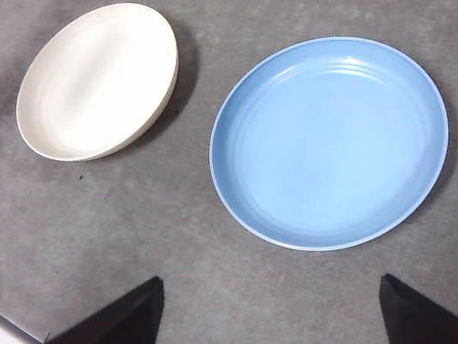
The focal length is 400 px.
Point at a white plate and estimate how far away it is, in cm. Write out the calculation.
Pixel: (98, 81)
Endpoints: (33, 150), (165, 18)
Size in the image = sqrt((165 - 33)^2 + (150 - 18)^2) = 187 px
Real size: about 19.6 cm
Depth = focal length * real size / size in the image = 400 * 19.6 / 187 = 41.9 cm
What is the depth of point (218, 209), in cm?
36.6
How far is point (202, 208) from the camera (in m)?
0.371
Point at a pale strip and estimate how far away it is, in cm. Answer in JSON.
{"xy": [1, 339], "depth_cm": 37.5}
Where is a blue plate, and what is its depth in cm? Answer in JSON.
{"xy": [330, 141], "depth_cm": 35.5}
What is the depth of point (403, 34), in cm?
37.9
